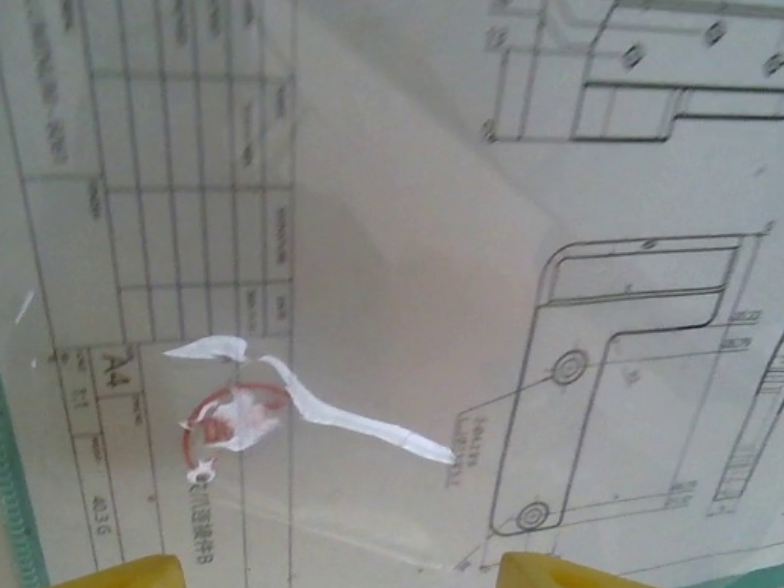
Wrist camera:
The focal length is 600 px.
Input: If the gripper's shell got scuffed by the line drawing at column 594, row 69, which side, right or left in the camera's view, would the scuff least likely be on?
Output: left
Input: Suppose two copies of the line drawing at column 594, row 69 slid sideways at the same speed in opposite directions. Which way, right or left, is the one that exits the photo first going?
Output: right
